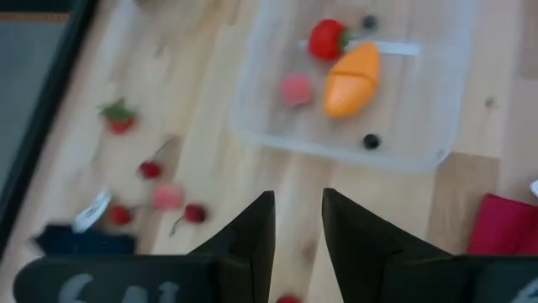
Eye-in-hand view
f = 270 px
**Question:** Find the true width of the red toy fruit at (328,42).
**Answer:** around 3.6 cm

**Question:** What's the depth of the red toy fruit at (328,42) in this frame?
**Answer:** around 26.4 cm

